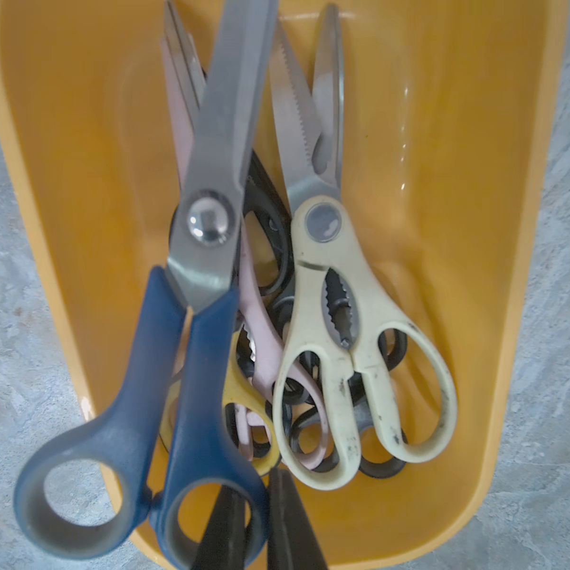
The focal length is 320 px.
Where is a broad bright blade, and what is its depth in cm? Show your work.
Position in the image: (299, 127)
Opposite edges: (275, 122), (317, 112)
Apparent span = sqrt((317 - 275)^2 + (122 - 112)^2) = 43 px
Real span ≈ 1.9 cm
Distance from the camera = focal length * real span / apparent span = 320 * 1.9 / 43 = 14.1 cm
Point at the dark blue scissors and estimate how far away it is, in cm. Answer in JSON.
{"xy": [103, 438], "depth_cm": 9.7}
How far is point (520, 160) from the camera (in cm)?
10.1
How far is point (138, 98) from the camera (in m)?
0.15
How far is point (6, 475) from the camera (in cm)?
21.4
